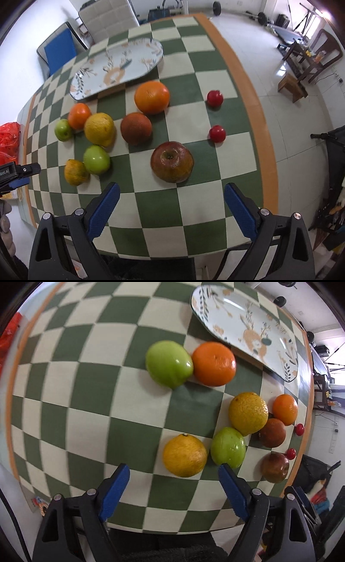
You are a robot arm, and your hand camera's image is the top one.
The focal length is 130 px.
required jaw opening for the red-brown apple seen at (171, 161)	6.1 cm.
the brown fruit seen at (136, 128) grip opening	5.2 cm.
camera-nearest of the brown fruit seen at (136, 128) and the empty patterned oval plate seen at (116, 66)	The brown fruit.
